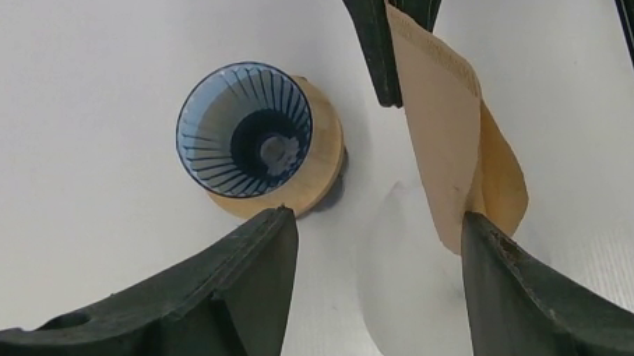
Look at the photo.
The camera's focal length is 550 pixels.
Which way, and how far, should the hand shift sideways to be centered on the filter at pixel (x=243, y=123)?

Left by 11.6 cm

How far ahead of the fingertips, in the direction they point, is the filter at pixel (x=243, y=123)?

~20.7 cm

